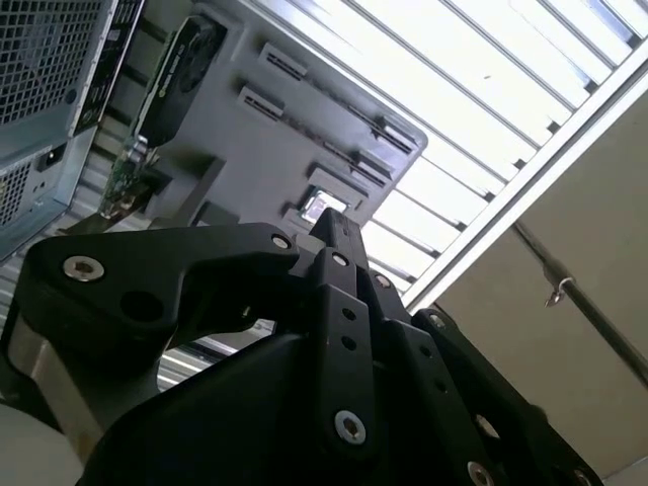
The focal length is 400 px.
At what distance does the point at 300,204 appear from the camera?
37.8 centimetres

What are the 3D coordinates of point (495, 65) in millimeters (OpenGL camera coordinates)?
(140, 144, -323)

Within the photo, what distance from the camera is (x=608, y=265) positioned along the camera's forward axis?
3.844ft

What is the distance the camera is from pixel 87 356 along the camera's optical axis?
67 mm

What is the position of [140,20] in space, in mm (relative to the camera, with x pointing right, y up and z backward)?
(-140, 170, -303)

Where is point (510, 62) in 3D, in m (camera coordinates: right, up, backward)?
(0.152, 0.146, -0.322)

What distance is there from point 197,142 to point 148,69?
0.07 meters

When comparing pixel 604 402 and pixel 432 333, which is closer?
pixel 432 333

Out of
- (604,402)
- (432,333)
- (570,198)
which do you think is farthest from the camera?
(604,402)

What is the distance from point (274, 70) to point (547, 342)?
65.30 inches

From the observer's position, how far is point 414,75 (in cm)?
32.7

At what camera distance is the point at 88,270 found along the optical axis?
7.2cm

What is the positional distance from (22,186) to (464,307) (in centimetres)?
141.9

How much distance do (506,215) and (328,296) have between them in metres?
0.35

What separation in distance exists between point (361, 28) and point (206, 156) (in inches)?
6.60

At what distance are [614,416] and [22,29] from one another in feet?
7.83

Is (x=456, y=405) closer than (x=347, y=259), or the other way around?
(x=456, y=405)

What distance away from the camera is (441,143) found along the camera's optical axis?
1.172ft

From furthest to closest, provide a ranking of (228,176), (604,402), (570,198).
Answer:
(604,402), (570,198), (228,176)

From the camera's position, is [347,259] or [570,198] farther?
[570,198]

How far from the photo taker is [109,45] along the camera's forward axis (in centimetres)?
27.6

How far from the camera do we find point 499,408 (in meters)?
0.09

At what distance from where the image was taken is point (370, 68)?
1.062ft
